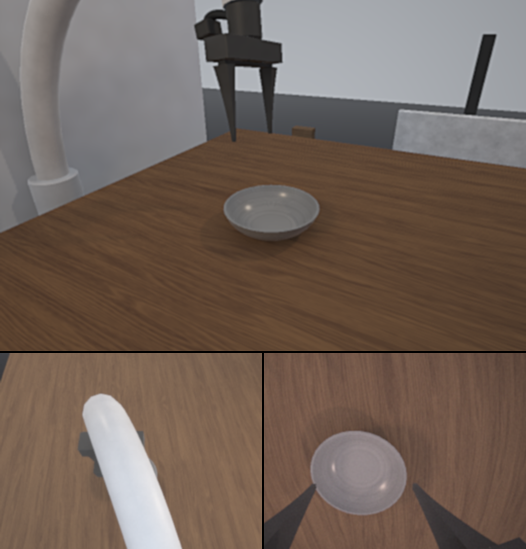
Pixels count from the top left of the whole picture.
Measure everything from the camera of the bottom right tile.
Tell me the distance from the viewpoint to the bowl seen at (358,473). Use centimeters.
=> about 30.3 centimeters
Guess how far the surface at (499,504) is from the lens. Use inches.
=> about 13.9 inches
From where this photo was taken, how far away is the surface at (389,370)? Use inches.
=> about 9.7 inches
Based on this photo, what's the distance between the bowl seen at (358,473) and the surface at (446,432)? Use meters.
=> about 0.157 meters
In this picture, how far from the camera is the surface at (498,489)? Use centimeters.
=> about 33.8 centimeters
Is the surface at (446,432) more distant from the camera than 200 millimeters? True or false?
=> true
